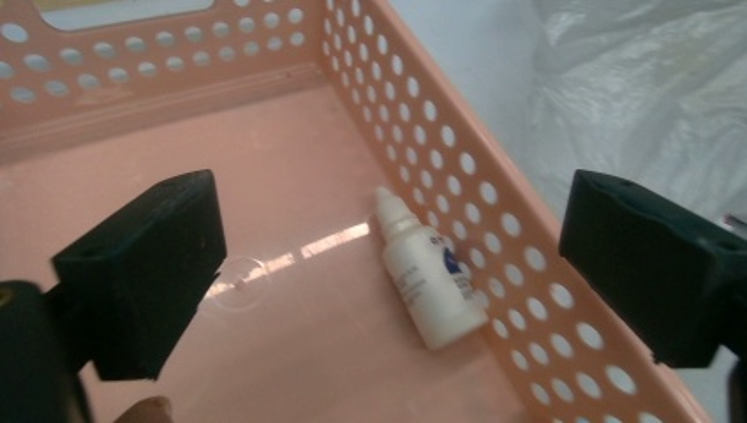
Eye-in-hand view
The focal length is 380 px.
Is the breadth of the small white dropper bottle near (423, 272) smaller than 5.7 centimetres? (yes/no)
yes

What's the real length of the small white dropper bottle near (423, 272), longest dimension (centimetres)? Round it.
About 8 centimetres.

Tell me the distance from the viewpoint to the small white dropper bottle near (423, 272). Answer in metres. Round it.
0.17 metres, roughly.

